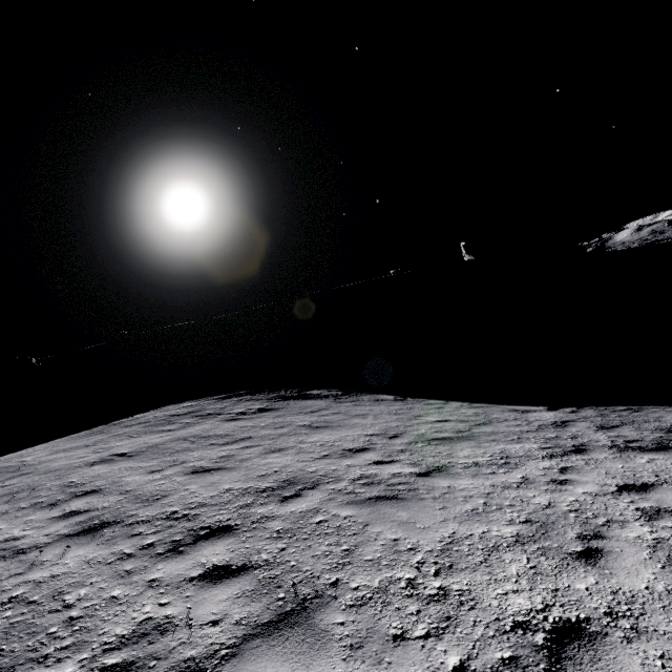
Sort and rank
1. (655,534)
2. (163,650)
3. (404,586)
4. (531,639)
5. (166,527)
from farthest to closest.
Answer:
1. (166,527)
2. (655,534)
3. (404,586)
4. (163,650)
5. (531,639)

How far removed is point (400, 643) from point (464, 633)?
0.53 m

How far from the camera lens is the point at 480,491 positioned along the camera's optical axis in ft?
17.8

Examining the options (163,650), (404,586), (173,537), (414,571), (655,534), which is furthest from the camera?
(173,537)

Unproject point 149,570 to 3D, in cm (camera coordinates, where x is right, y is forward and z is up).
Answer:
(-224, 403, -282)

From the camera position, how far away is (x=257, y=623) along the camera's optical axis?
3062 mm

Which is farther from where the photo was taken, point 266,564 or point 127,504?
point 127,504

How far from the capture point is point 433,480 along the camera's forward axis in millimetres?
6074

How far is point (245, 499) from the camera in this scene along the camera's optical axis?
589 cm

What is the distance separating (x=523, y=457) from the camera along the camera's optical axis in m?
6.93

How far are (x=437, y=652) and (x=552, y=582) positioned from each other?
4.78ft

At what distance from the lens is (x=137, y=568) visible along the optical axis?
13.4 ft

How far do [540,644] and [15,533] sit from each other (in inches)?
297

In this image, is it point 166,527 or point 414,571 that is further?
point 166,527

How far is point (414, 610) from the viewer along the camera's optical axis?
3020 millimetres

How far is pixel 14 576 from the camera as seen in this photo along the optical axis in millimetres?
4215

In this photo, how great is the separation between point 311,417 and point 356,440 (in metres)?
3.76

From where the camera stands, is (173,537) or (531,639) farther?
(173,537)

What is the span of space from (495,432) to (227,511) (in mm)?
7115

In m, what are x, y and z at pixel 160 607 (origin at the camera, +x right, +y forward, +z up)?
(-1.78, 3.39, -2.74)

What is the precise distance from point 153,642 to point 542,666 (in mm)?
3142

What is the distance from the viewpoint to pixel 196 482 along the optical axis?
22.9 feet

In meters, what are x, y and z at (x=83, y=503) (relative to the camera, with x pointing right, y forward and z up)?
(-4.90, 6.52, -3.25)
